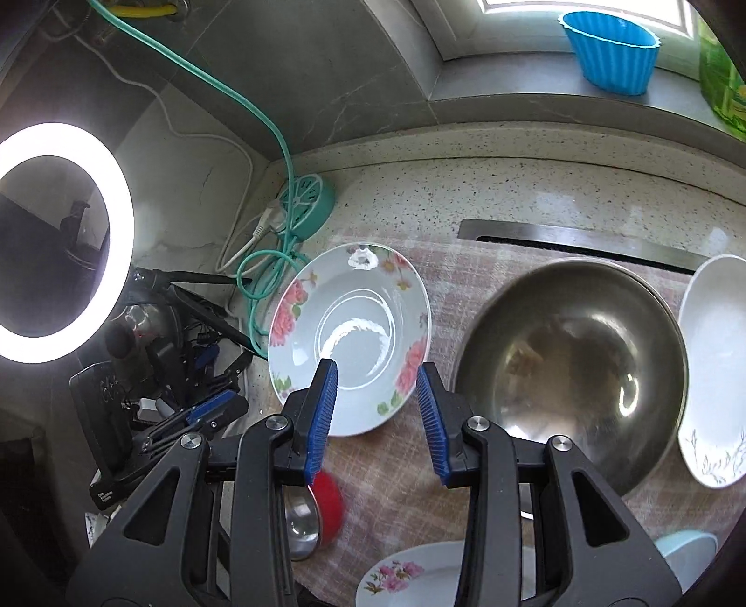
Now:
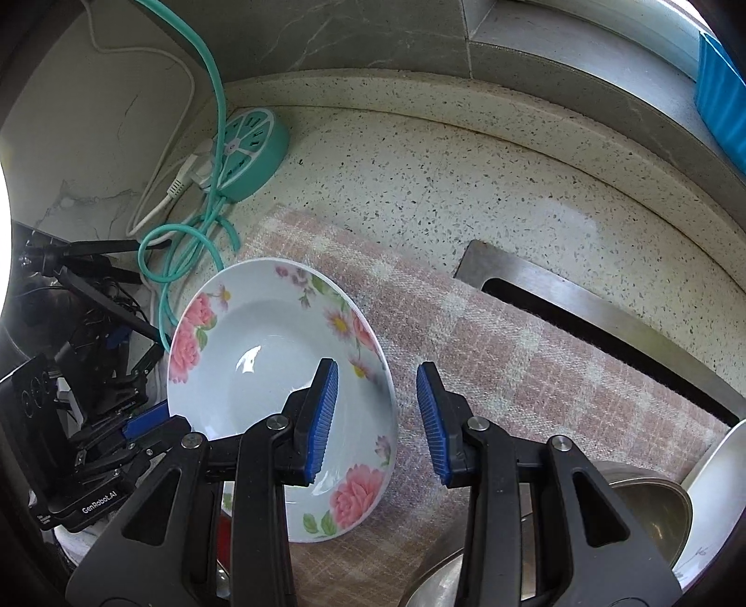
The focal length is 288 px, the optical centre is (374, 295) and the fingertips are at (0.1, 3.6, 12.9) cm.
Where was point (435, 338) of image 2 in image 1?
[446, 268]
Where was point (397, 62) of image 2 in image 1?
[393, 126]
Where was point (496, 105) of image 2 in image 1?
[457, 135]
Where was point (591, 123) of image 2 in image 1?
[513, 124]
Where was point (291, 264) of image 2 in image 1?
[356, 244]
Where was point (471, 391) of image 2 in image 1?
[476, 291]
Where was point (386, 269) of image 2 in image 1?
[411, 242]
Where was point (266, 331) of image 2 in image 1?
[343, 295]
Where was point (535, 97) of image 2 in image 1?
[476, 122]
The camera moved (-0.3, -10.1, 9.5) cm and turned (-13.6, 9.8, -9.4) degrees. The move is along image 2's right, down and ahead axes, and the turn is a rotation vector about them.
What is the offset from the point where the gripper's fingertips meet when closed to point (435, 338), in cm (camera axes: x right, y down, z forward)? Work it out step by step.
Match in image 1: (446, 268)
Lens distortion: small
Corrected for the turn = (446, 268) rotated by (13.6, -9.8, 9.4) degrees = (407, 207)
Shift in y = 207 - 338 = -131 px
Pixels from centre = 207 - 295 = -88 px
Depth = (focal length · move down - pixels from centre · move ahead) / shift = (288 · (-10.1) - (-88) · 9.5) / (-131) = (-2908.8 - (-836)) / (-131) = -2072.8 / (-131) = 15.8 cm
Right of the camera = (x - centre x) · depth / focal length = (435 - 374) · 15.8 / 288 = 3.3 cm
Down from the camera = (y - centre y) · depth / focal length = (338 - 295) · 15.8 / 288 = 2.4 cm
From the fingertips = (right, down, depth) - fingertips = (3.3, 2.4, 15.8) - (0.1, 3.6, 12.9) = (3.2, -1.2, 2.9) cm
Between the fingers? no
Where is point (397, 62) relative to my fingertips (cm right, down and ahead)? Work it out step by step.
Match in image 1: (393, 126)
Lens distortion: too large to triangulate
Estimated depth ≈ 17.7 cm
Right of the camera ≈ 1.9 cm
Down from the camera ≈ -19.0 cm
From the fingertips = (right, down, depth) - fingertips = (1.9, -19.0, 17.7) - (0.1, 3.6, 12.9) = (1.8, -22.6, 4.8) cm
Between the fingers? no
